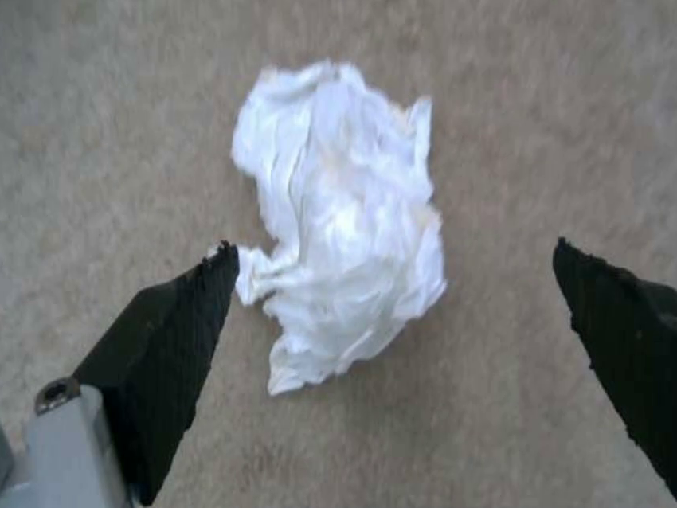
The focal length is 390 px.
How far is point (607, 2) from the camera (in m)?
0.179
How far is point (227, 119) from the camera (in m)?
0.191
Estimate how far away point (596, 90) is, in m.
0.171
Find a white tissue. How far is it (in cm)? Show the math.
Pixel: (335, 157)
Opposite edges: (267, 230), (439, 217)
Size in the image = √((439 − 267)² + (230 − 217)²) = 172 px
True size ≈ 7.0 cm
Depth = focal length × true size ÷ size in the image = 390 × 7.0 ÷ 172 = 15.9 cm
